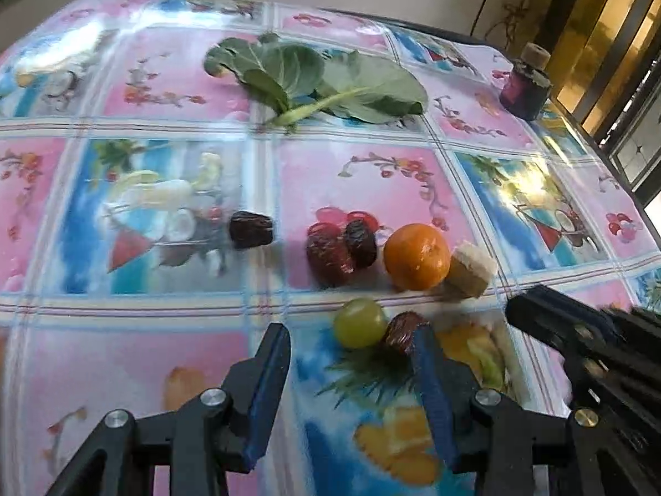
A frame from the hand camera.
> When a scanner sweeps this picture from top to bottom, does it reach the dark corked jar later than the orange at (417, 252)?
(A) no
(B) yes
(A) no
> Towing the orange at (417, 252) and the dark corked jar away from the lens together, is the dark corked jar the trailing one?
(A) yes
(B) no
(B) no
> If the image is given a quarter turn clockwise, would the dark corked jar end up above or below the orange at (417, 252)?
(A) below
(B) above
(A) below
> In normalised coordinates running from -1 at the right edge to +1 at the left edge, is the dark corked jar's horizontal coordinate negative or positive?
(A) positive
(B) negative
(B) negative
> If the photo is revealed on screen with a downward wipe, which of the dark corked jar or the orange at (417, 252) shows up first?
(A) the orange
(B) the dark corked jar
(B) the dark corked jar
